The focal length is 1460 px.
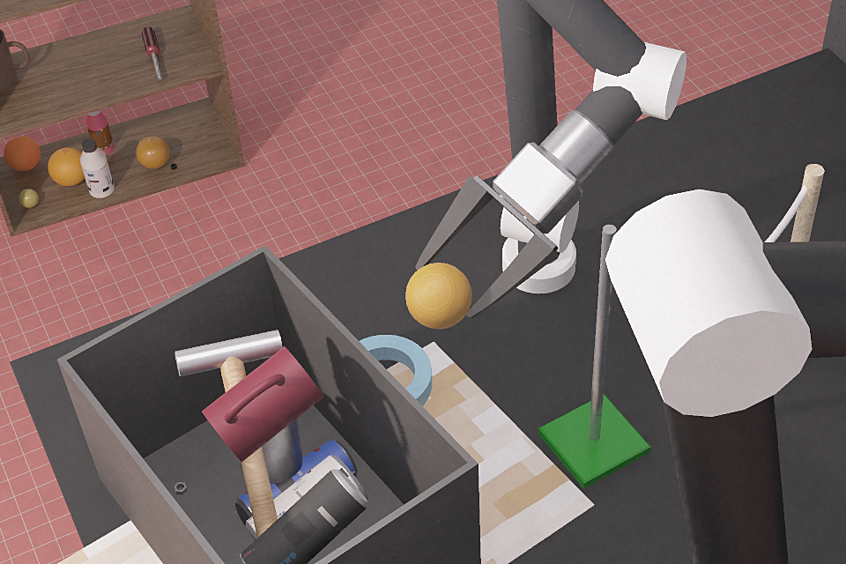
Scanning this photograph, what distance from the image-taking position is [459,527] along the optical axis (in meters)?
1.47

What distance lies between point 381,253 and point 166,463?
410mm

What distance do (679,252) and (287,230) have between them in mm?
2162

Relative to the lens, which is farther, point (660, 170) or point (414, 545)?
point (660, 170)

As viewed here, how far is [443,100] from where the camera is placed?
3.26 metres

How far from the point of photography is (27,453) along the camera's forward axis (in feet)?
8.69

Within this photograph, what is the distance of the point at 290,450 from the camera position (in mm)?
1588

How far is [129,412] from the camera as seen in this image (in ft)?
5.37

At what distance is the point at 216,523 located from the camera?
5.370 feet

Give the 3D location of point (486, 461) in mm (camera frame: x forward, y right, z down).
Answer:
(1680, 73, 207)

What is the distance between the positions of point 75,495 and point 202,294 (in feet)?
0.95

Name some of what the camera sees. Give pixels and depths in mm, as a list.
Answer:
- mug [263, 404]: 1484 mm

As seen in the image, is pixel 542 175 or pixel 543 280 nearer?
pixel 542 175

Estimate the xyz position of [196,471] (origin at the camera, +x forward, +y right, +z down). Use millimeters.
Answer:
(1687, -262, 219)

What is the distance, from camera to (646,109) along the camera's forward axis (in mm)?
1493

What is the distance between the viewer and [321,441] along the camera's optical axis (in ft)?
5.60

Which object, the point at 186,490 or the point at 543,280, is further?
the point at 543,280

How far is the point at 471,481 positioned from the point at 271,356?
253mm
